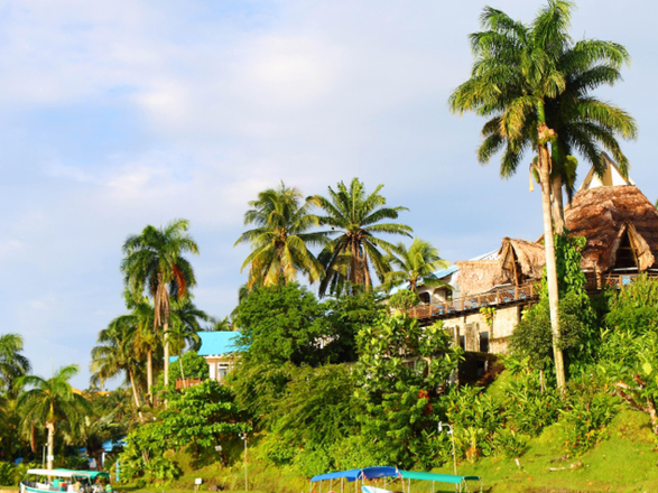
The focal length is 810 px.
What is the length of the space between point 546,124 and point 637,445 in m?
17.2

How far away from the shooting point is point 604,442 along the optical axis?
1353 inches

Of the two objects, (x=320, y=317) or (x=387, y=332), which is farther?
(x=320, y=317)

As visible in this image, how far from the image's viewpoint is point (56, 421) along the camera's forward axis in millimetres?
64909

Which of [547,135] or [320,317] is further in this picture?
[320,317]

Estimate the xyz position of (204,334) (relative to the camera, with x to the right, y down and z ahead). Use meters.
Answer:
(-11.22, 7.94, 73.48)

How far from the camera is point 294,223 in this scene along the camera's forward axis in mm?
56777

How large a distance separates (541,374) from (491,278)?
1256cm

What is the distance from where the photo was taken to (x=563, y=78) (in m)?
40.5

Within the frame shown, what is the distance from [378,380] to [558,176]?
15065 millimetres

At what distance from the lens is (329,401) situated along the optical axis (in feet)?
144

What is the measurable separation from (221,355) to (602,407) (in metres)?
39.0

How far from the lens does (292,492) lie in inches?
1683

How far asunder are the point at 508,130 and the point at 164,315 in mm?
32817

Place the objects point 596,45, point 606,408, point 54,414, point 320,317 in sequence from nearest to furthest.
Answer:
point 606,408 → point 596,45 → point 320,317 → point 54,414

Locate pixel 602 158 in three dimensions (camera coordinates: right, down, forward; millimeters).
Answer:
(17797, -5725, 52226)

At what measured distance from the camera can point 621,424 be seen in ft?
115

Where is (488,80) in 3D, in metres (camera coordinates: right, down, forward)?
(8.15, -8.52, 41.24)

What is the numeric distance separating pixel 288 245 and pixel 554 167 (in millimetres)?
19633

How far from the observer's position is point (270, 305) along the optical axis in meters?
49.7

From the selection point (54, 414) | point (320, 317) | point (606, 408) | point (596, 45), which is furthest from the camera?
point (54, 414)

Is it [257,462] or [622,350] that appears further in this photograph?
[257,462]

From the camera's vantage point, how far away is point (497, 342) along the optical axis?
155 feet
